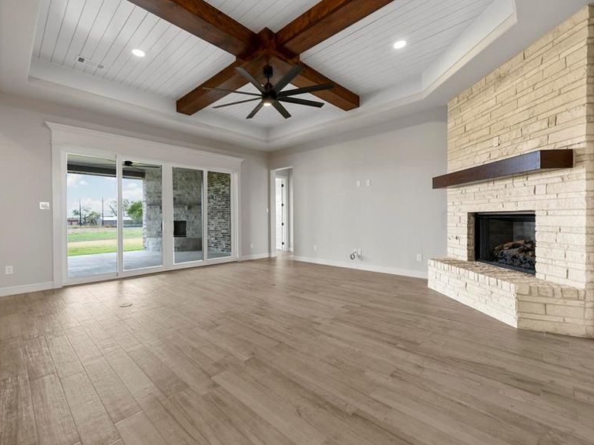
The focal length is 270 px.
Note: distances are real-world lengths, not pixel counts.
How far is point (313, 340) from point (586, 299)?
8.15ft

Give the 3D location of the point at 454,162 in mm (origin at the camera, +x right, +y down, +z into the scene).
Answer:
(2412, -938, 4372)

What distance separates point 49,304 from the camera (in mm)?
3360

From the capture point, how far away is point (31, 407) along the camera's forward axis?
1519mm

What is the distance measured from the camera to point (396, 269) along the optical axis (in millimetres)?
5321

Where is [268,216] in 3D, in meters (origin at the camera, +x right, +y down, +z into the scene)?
(-0.85, -0.17, 7.71)

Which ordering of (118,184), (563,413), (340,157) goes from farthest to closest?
1. (340,157)
2. (118,184)
3. (563,413)

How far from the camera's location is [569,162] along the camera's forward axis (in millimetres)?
2720

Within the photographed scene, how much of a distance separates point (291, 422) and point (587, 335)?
9.41ft

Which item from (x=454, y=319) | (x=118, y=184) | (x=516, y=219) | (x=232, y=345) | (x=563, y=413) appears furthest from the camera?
(x=118, y=184)

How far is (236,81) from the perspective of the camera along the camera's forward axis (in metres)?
3.89

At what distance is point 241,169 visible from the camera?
700cm

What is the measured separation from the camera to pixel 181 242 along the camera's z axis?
19.5 feet

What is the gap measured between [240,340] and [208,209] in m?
4.48

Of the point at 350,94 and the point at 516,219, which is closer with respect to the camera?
the point at 516,219

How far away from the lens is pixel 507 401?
1.73 m

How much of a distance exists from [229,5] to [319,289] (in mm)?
3726

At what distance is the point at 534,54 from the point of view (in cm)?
309

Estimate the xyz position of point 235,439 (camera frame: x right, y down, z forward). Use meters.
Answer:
(-0.32, 1.09, 1.36)

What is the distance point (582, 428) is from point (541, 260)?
1.96 meters

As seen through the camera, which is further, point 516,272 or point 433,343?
point 516,272

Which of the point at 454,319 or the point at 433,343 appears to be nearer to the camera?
the point at 433,343

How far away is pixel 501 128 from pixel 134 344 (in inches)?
185
